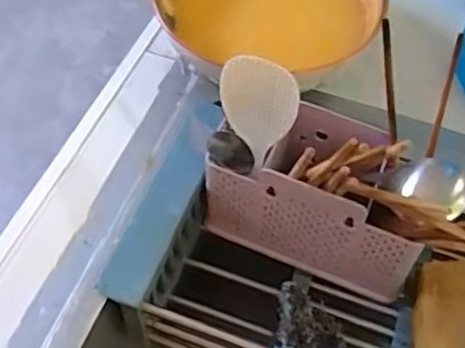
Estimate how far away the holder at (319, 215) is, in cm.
54.5
